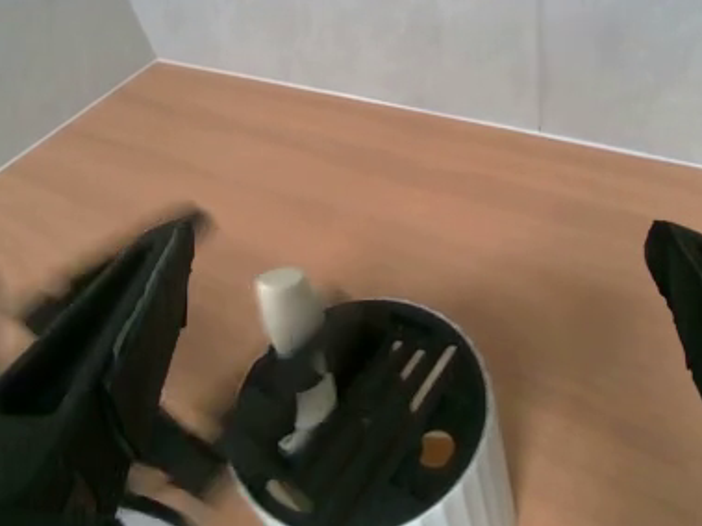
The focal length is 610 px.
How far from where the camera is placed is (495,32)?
70.8 centimetres

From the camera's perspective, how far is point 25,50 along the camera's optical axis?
3.228ft

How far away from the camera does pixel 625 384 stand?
51.7cm

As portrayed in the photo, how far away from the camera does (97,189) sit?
952 mm

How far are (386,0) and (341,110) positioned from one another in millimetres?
211

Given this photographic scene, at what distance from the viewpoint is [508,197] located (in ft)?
2.362

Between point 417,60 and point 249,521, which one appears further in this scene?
point 417,60

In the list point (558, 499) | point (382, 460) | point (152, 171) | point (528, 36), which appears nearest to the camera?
point (382, 460)

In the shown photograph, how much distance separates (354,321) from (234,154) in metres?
0.631

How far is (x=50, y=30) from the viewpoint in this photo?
100.3 cm

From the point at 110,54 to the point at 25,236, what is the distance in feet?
1.247

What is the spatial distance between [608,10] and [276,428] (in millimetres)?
544

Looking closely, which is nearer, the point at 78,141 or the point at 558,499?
the point at 558,499

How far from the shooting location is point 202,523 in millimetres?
514

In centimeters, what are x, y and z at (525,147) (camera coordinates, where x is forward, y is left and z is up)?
(77.6, -22.6, 15.1)

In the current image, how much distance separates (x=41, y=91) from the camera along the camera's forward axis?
3.359 feet

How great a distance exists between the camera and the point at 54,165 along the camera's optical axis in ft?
3.423

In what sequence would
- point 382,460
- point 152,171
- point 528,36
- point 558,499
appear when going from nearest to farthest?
point 382,460
point 558,499
point 528,36
point 152,171

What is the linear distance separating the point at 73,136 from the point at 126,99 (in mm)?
122

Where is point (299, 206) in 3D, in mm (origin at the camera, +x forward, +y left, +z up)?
(803, 68, 75)

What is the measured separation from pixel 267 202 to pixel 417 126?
0.788ft

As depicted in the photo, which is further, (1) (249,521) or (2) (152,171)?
(2) (152,171)

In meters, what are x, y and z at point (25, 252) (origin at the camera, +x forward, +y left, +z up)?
(0.880, 0.462, 0.015)
